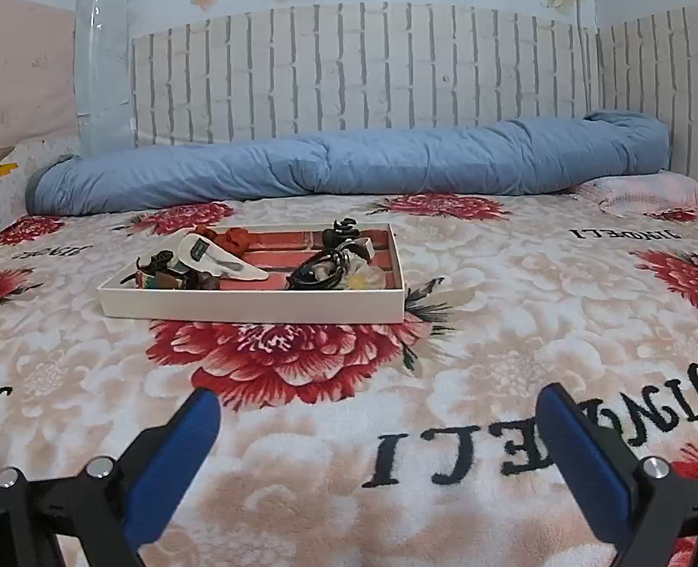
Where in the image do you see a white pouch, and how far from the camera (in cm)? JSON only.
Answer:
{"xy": [216, 259], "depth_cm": 46.3}

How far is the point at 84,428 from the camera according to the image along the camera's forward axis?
217 millimetres

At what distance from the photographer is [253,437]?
0.23 metres

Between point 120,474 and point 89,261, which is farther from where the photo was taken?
point 89,261

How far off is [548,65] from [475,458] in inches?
57.99

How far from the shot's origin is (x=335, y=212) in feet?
2.50

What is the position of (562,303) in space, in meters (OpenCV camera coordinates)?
(0.221, 0.022, 0.357)

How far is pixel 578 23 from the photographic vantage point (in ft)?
3.42

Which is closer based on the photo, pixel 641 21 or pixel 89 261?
pixel 89 261

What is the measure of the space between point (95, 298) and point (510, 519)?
47.3cm

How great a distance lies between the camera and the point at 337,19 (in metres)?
1.11

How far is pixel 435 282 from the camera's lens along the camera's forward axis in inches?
17.33

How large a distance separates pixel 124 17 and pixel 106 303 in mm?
1422

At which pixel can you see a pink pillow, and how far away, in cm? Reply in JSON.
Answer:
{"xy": [650, 192], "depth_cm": 73.4}

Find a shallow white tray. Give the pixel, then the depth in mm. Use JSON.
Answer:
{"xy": [250, 306], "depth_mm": 352}

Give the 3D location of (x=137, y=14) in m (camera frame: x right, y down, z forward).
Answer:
(-0.855, -1.038, 1.061)

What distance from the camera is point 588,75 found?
44.43 inches

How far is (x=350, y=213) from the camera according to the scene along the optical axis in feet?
2.45

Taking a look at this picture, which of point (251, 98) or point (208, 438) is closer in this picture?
point (208, 438)

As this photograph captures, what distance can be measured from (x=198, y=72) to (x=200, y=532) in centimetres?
144.0
